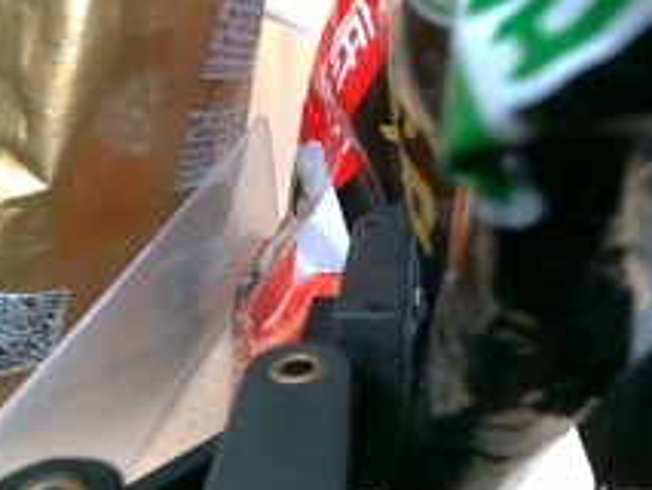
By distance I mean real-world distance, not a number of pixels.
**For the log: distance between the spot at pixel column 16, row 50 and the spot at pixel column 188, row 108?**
3.6 cm

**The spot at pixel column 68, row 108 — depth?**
14.6 cm

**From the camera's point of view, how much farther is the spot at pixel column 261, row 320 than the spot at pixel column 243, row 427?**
12.5 cm

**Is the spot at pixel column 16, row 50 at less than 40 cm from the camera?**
yep

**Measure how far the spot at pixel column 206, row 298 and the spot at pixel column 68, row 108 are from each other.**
8.2 cm

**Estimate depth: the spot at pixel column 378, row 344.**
7.7 cm

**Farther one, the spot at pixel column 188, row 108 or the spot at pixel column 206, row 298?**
the spot at pixel column 206, row 298

